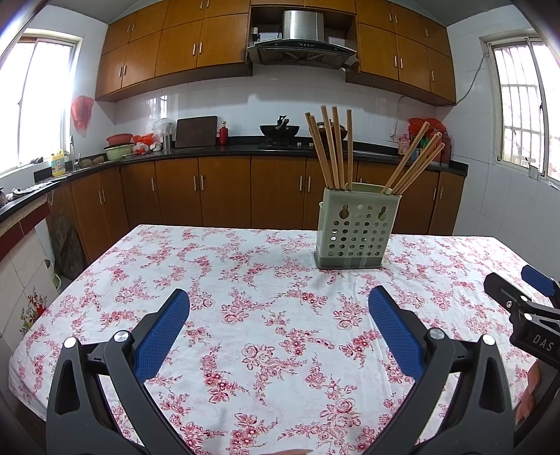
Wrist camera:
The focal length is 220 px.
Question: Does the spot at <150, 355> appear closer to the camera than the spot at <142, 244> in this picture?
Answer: yep

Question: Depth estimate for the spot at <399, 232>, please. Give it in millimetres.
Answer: roughly 1620 mm

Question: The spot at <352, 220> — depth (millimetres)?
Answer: roughly 329 mm

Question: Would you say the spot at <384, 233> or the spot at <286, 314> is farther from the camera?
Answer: the spot at <384, 233>

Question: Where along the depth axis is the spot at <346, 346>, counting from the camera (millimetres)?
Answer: roughly 215 mm

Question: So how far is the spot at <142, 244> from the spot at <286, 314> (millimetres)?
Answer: roughly 344 mm

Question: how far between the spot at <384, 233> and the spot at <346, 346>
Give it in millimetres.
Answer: roughly 209 mm

